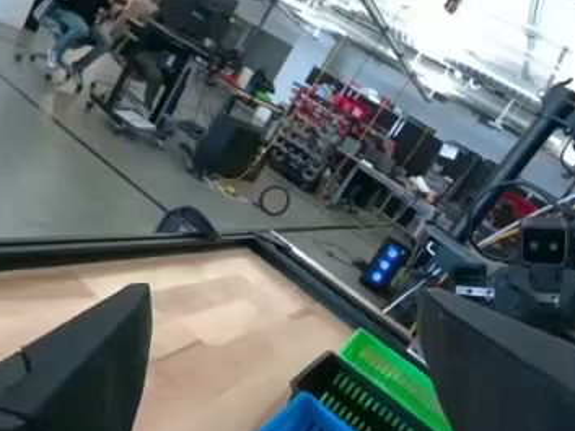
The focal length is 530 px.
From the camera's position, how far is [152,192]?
2895 mm

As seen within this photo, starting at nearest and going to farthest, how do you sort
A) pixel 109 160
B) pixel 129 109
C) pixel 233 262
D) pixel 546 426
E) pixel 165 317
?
1. pixel 546 426
2. pixel 165 317
3. pixel 233 262
4. pixel 109 160
5. pixel 129 109

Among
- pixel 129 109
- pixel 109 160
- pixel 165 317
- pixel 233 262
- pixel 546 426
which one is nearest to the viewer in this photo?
pixel 546 426

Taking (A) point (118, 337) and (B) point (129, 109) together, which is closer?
(A) point (118, 337)

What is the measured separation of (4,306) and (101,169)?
2.490m

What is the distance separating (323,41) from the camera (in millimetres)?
4646

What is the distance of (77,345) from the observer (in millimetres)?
74

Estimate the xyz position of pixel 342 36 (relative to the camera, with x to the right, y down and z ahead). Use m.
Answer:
(0.474, -1.571, 4.686)

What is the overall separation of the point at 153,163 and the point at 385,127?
2145 mm

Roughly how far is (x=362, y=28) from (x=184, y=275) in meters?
4.407

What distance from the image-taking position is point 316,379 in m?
0.489

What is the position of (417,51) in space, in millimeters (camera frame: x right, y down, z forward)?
(1109, -1418, 4659)

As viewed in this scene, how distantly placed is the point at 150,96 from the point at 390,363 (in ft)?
11.515

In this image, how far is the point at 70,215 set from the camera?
2.182 m

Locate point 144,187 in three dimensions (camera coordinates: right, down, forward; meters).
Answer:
(-0.804, -0.154, 2.890)

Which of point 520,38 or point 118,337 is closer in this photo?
point 118,337

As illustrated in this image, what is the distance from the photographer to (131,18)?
3519 mm

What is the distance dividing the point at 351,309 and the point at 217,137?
3090mm

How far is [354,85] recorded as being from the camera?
474.7 centimetres

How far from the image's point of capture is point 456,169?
4.495 meters

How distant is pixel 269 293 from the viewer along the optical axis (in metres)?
0.778

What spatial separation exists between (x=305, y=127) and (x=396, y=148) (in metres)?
0.794

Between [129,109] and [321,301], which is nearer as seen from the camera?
[321,301]
